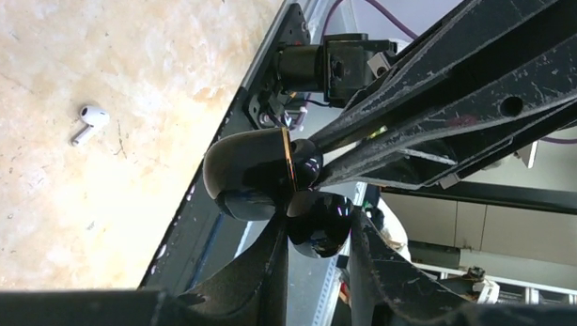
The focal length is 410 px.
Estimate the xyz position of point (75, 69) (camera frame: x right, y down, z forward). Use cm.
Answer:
(-14.7, -6.4, 29.4)

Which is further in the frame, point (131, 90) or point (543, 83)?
point (131, 90)

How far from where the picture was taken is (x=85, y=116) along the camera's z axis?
296 mm

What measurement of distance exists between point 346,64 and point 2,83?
0.329 metres

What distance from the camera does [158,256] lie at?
0.384 m

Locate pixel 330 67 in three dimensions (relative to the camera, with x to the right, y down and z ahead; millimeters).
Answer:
(50, -113, 480)

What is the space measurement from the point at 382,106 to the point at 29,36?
0.232m

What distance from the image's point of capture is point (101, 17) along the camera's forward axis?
1.013 feet

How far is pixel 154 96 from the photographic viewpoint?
0.363 meters

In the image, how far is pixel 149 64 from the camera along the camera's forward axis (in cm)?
35.5

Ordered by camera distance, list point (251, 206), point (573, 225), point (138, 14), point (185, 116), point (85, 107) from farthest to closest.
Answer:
point (573, 225) > point (185, 116) > point (138, 14) > point (85, 107) > point (251, 206)

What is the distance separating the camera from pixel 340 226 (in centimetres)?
12.5

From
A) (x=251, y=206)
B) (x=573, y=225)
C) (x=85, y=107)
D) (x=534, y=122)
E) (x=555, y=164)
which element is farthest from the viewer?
(x=555, y=164)

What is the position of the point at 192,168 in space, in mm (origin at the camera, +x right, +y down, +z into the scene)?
(-96, 6, 418)

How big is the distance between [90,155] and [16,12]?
102 millimetres

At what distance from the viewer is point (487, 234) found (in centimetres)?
403.8

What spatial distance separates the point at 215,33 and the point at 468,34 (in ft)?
1.065

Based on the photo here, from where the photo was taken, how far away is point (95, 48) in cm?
30.7

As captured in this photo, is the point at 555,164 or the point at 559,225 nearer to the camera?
the point at 559,225

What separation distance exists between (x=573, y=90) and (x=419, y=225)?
4.457 meters

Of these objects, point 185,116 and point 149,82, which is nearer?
point 149,82

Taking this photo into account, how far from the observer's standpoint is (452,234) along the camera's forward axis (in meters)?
4.208

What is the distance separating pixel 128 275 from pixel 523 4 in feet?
1.128
